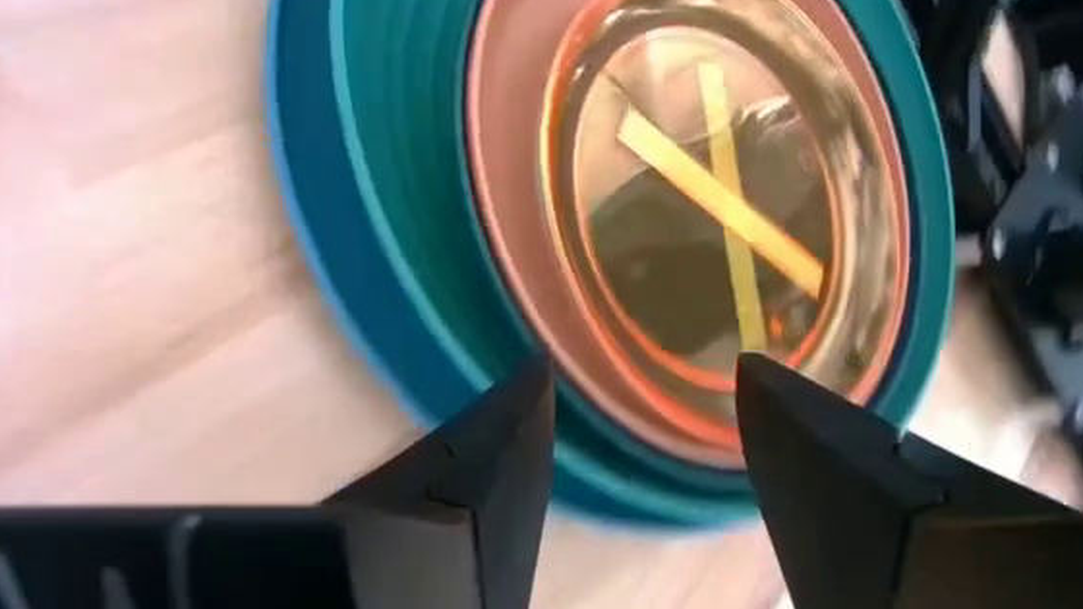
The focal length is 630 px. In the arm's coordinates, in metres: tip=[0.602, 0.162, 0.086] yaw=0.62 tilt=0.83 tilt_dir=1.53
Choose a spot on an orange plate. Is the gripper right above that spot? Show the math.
Orange plate: at (726, 207)
Spot straight below the gripper: (468, 399)
Offset right in the image ≈ 0.071 m
Offset up in the image ≈ 0.062 m
Image right, in the arm's axes = (cos(yaw), sin(yaw)) = (cos(0.62), sin(0.62)) = (0.814, 0.581)
Image up, in the arm's axes = (-sin(yaw), cos(yaw)) = (-0.581, 0.814)
Move = offset right × image right + offset up × image up = 0.071 × (0.814, 0.581) + 0.062 × (-0.581, 0.814) = (0.022, 0.092) m
New position = tip + move = (0.602, 0.162) + (0.022, 0.092) = (0.624, 0.254) m
Distance to move = √(0.022² + 0.092²) = 0.095 m
Lined up (within 0.02 m)? 0.095 ≥ 0.02, so no
